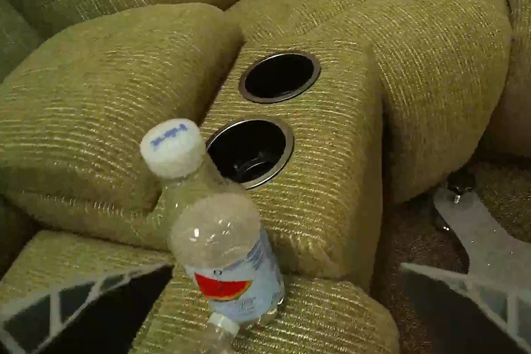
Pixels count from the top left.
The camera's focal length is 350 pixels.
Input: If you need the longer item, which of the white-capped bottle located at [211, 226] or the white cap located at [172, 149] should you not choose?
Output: the white cap
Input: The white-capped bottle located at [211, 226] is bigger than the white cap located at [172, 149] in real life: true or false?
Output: true
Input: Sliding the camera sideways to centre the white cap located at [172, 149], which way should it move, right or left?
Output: left
